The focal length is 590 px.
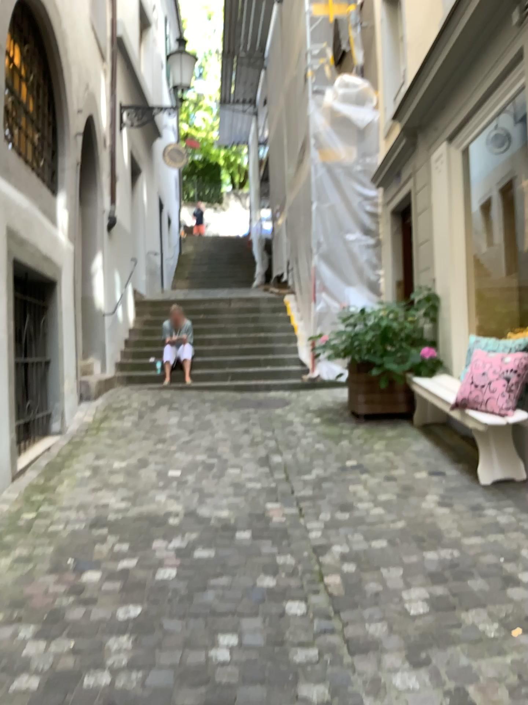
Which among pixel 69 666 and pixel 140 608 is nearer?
pixel 69 666

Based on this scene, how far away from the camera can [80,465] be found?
14.4 ft

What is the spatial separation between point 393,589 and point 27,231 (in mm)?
3489

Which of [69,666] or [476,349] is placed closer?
[69,666]

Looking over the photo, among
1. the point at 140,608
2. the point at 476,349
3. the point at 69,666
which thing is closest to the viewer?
the point at 69,666

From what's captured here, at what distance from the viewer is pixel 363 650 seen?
2135 millimetres

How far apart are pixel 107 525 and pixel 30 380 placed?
1784mm

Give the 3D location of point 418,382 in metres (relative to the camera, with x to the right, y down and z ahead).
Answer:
(1.19, 0.25, 4.61)

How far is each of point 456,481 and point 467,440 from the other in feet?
2.55

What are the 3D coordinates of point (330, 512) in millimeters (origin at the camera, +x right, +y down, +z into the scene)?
(373, 928, 3400)

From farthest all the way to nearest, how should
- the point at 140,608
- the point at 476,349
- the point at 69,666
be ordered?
the point at 476,349
the point at 140,608
the point at 69,666

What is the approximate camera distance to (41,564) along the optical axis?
9.18 feet

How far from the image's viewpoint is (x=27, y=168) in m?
4.39

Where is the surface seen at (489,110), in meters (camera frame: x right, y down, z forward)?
(1.60, -1.71, 4.23)

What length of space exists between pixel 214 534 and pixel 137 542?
0.40 metres

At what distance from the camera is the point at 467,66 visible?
428 cm

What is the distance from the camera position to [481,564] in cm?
265

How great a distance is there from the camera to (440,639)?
7.09ft

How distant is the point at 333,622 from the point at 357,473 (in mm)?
1780

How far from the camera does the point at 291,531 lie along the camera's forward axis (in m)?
3.17

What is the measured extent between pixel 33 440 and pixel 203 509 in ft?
5.85

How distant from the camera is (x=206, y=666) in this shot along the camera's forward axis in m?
2.04
